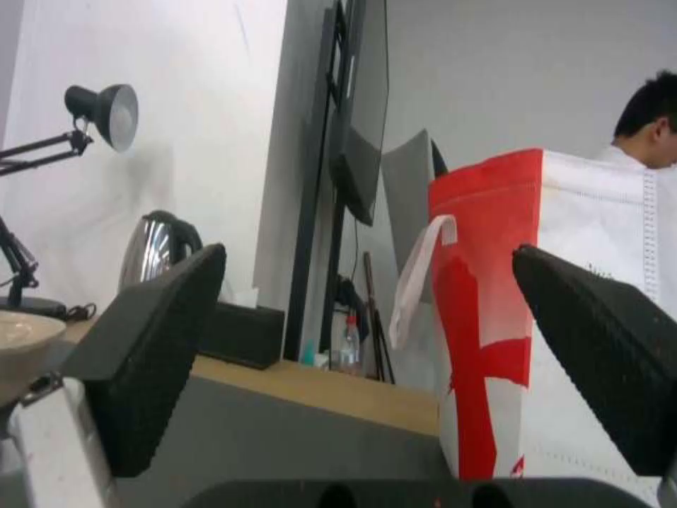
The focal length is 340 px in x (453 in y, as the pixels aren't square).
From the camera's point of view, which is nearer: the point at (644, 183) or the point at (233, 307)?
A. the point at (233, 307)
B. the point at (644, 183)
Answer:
B
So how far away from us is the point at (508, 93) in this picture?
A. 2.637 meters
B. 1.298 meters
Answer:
A
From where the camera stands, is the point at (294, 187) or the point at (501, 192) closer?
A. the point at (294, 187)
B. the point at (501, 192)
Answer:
B
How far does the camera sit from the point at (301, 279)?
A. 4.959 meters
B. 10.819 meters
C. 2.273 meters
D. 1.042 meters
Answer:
D
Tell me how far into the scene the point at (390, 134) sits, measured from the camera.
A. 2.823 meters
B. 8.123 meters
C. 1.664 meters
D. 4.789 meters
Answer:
A
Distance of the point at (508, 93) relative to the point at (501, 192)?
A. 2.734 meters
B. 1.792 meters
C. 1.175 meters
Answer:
A
